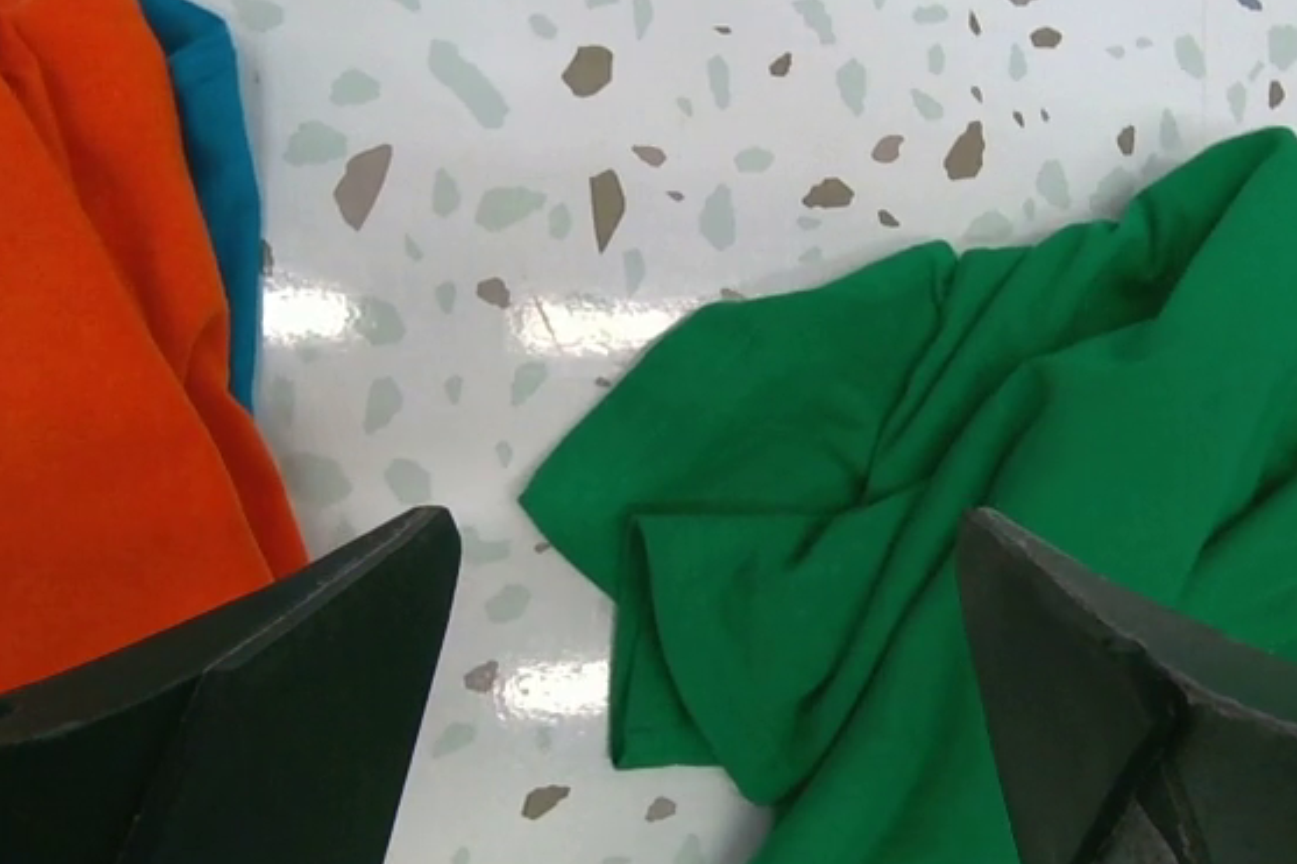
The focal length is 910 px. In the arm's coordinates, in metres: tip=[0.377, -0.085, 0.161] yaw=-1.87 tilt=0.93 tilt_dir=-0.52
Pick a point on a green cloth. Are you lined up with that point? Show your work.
Green cloth: pixel (1200, 390)
Spot straight below the gripper: (594, 476)
Error right in the image ≈ 0.196 m
Error up in the image ≈ 0.028 m
Image right, in the arm's axes = (cos(yaw), sin(yaw)) = (cos(-1.87), sin(-1.87)) = (-0.295, -0.956)
Image up, in the arm's axes = (-sin(yaw), cos(yaw)) = (0.956, -0.295)
Move = error right · image right + error up · image up = 0.196 · (-0.295, -0.956) + 0.028 · (0.956, -0.295) = (-0.031, -0.196) m
Goal = tip + move = (0.377, -0.085) + (-0.031, -0.196) = (0.346, -0.281) m
Length of the move = √((-0.031)² + (-0.196)²) = 0.198 m
Lined up (within 0.02 m)? 0.198 ≥ 0.02, so no
